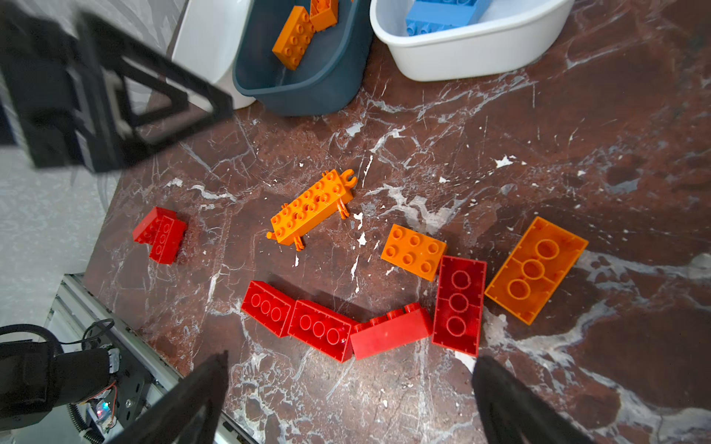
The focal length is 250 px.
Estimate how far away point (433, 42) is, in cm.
20.0
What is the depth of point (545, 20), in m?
0.178
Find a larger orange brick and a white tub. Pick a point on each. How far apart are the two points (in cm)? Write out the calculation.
Larger orange brick: at (549, 248), depth: about 17.4 cm
White tub: at (517, 30), depth: about 18.1 cm
Offset in the image plane: about 14.8 cm
Depth offset = 18.1 - 17.4 = 0.7 cm
Distance = sqrt(offset in the image plane^2 + depth offset^2) = sqrt(14.8^2 + 0.7^2) = 14.8 cm
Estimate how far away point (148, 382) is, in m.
0.352
